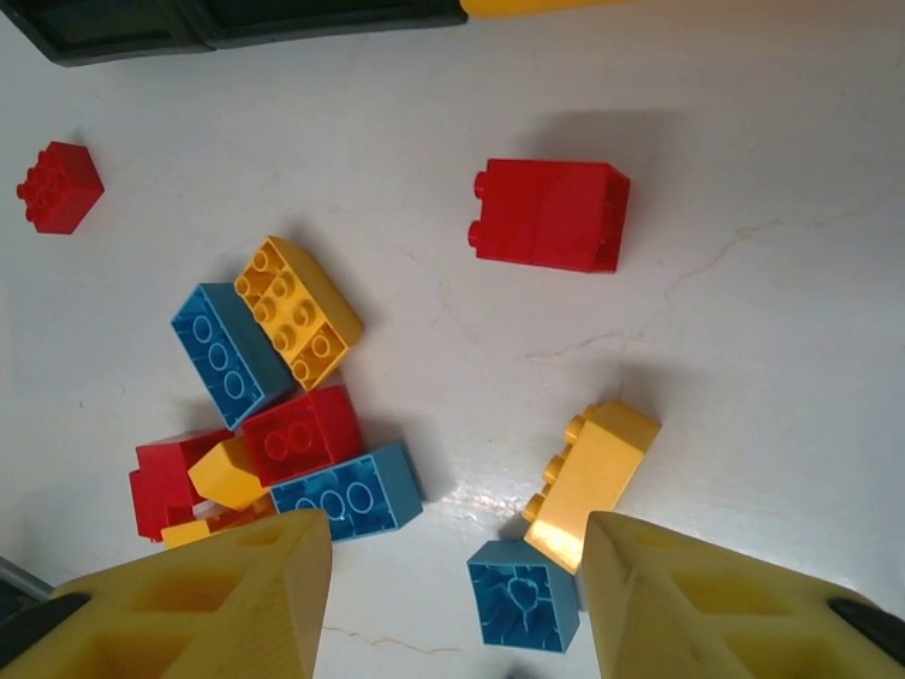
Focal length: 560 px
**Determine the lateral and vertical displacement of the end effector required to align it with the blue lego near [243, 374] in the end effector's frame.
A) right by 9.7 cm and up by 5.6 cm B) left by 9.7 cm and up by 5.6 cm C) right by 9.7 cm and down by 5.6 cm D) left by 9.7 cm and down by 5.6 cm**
D

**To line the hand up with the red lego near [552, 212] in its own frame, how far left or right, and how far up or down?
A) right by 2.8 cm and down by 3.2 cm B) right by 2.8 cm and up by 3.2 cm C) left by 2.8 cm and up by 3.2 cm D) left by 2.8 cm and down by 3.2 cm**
B

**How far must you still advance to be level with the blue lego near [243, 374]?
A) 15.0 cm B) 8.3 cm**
A

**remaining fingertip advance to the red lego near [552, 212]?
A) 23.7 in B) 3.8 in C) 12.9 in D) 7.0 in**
B

